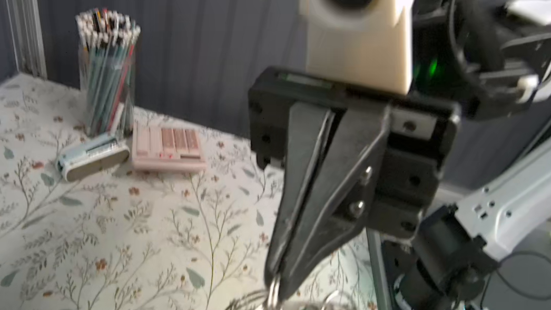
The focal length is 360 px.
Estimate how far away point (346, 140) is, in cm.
15.4
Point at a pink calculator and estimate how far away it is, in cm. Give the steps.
Pixel: (167, 147)
Edge pixels: (132, 146), (201, 151)
Apparent span = √((201 − 132)² + (151 − 146)²) = 69 px
Physical span ≈ 11.5 cm
Depth = focal length × physical span / apparent span = 360 × 11.5 / 69 = 60.0 cm
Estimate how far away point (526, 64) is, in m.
0.237
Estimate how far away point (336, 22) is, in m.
0.132
